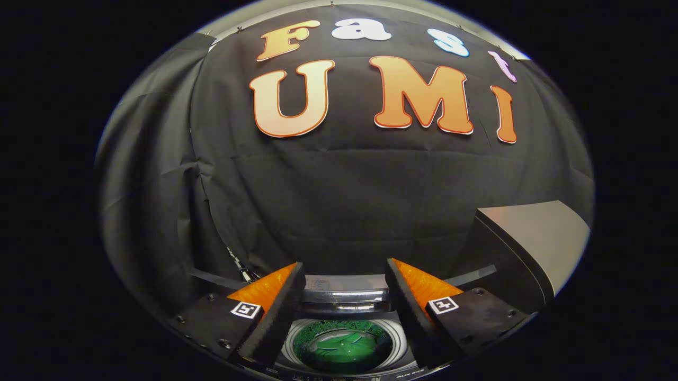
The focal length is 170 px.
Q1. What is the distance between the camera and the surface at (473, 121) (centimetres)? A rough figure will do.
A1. Close to 43 centimetres.

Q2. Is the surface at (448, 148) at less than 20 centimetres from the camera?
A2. no

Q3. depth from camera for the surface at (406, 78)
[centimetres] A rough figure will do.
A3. Maybe 39 centimetres.

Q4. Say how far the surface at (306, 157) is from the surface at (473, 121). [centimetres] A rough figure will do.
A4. I'd say 63 centimetres.

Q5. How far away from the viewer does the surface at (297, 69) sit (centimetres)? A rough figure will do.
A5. Roughly 40 centimetres from the viewpoint.

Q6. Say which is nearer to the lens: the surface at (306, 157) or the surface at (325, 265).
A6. The closer one is the surface at (306, 157).

